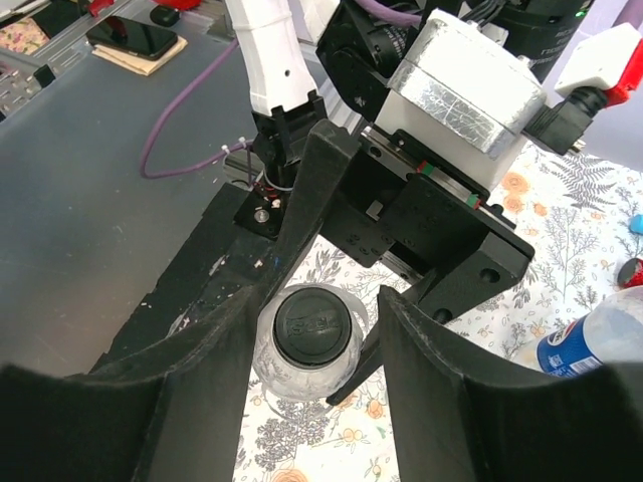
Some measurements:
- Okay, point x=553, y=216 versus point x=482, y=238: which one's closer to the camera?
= point x=482, y=238
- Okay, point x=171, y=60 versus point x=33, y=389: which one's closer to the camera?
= point x=33, y=389
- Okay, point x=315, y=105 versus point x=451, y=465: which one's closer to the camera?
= point x=451, y=465
